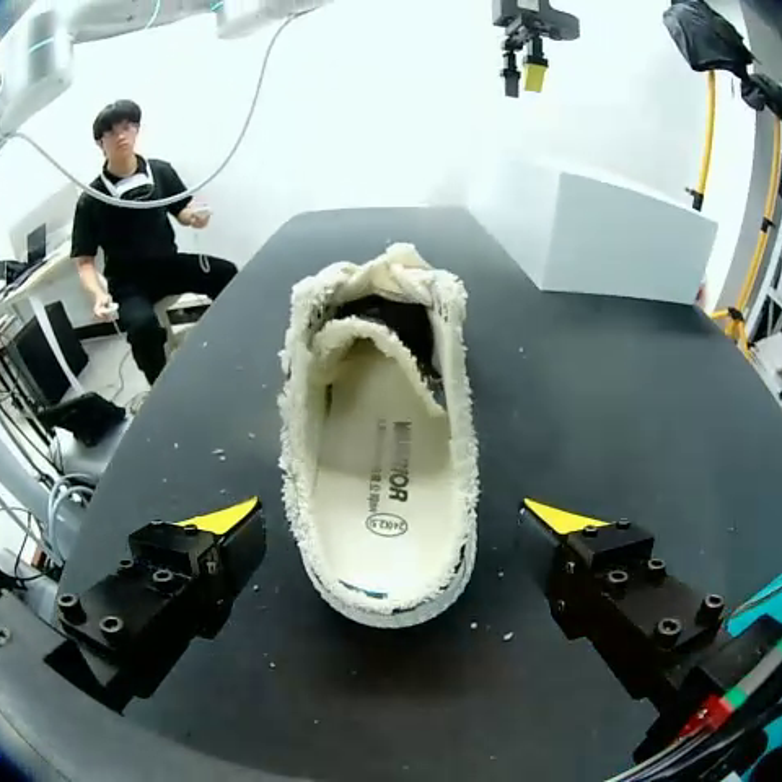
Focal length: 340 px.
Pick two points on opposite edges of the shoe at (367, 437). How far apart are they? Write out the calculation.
Real span: about 7.5 cm
Edges: (283, 441), (473, 432)
Span in pixels = sqrt((473 - 283)^2 + (441 - 432)^2) = 190 px
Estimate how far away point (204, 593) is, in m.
0.064
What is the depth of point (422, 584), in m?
0.107
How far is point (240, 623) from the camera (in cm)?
12.3
